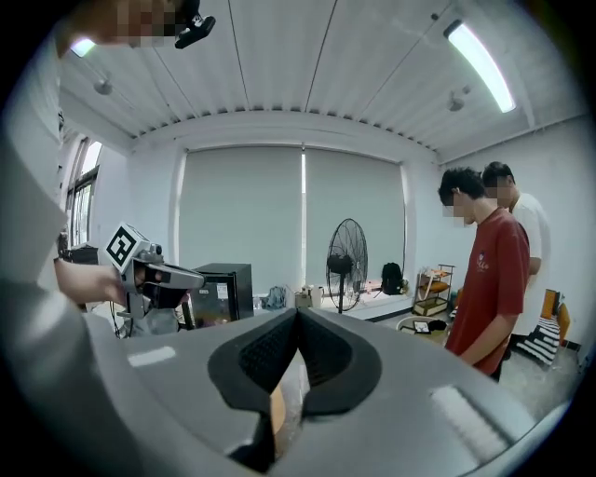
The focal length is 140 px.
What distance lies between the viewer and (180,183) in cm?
150.2

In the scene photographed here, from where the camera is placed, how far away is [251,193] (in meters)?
1.664

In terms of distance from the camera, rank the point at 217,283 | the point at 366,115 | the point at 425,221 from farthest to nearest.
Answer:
the point at 425,221 → the point at 366,115 → the point at 217,283

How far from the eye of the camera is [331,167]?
1.769 meters

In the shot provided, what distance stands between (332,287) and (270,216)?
1.265 meters

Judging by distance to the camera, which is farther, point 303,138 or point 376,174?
point 376,174

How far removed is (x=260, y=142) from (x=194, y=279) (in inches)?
77.63

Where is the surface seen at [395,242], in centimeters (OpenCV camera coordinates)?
(148.5, 3.4, 194.8)

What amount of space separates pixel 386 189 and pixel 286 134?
1.637m

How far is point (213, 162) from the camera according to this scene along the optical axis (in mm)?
1572

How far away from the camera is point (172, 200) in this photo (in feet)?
4.684

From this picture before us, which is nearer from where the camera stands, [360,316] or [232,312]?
[232,312]

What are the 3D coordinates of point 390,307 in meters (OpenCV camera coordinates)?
(1.350, 0.999, 1.766)

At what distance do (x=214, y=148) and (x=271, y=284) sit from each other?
2.006 m

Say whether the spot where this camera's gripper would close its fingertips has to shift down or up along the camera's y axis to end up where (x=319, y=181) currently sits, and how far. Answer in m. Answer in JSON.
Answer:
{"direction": "up", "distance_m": 0.829}

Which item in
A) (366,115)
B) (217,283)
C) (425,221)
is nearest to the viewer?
(217,283)

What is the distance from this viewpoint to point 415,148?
1642 millimetres

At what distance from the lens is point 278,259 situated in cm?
176.4

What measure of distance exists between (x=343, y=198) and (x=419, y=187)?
1309mm

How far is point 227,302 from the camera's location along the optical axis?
0.790m

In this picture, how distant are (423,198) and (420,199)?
0.252 feet

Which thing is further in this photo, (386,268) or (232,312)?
(386,268)

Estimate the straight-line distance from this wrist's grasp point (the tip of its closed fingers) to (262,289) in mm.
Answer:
1817

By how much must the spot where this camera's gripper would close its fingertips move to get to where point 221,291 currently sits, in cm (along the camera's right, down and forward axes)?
(-47.4, 25.9, 67.2)

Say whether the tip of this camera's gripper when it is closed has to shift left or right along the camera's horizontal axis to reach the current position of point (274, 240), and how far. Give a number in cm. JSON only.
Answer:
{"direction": "left", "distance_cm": 30.6}

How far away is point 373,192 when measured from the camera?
186.3 cm

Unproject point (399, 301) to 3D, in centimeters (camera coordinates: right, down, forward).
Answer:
(152.2, 92.3, 178.1)
